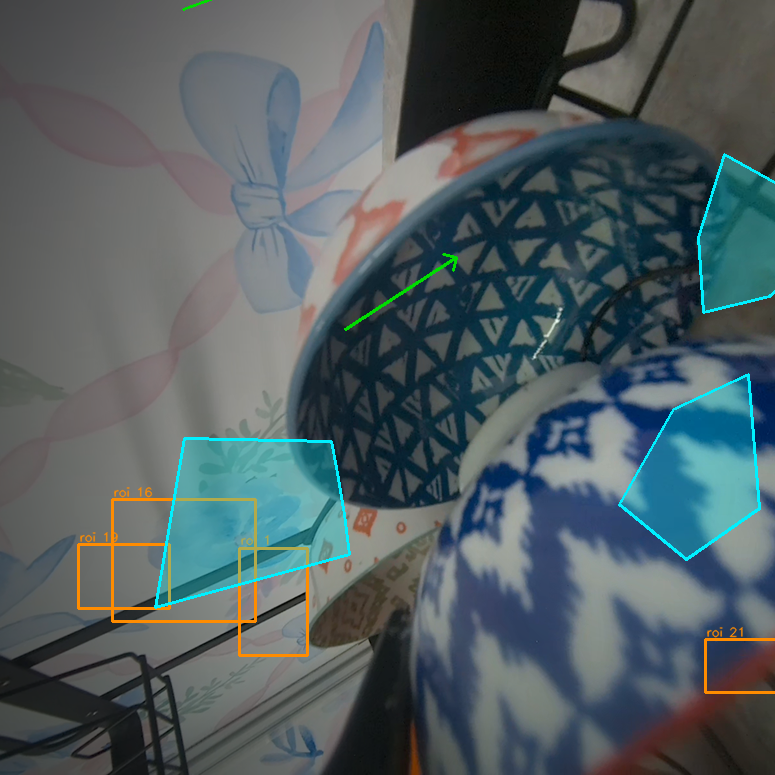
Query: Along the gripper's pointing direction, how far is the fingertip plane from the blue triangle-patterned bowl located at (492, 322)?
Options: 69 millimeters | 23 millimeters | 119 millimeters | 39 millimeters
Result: 69 millimeters
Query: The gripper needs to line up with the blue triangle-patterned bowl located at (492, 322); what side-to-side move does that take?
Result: right by 20 millimeters
